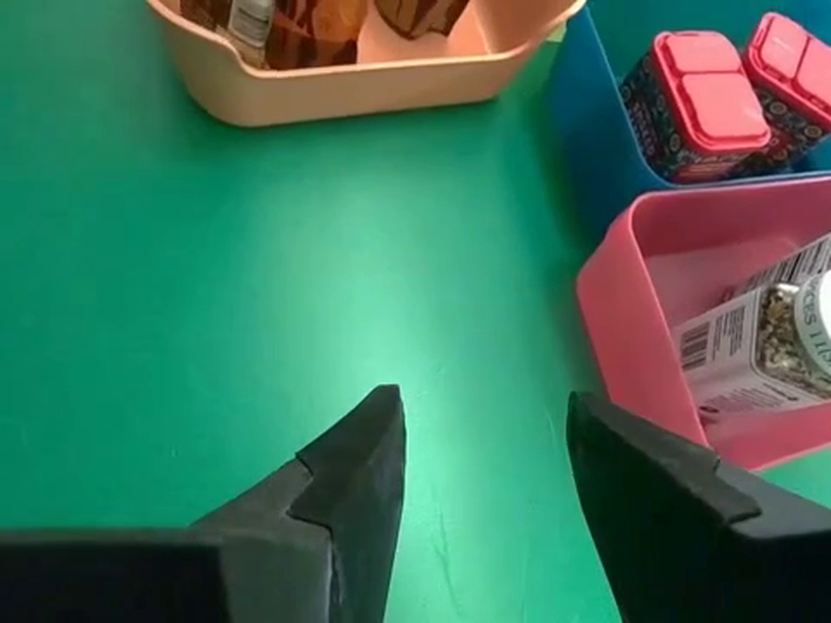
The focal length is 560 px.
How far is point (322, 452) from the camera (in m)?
0.07
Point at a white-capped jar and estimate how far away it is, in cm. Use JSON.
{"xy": [797, 343], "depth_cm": 22.3}
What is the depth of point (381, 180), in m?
0.31
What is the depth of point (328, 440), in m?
0.08
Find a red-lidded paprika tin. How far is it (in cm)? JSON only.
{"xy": [696, 115], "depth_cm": 26.2}
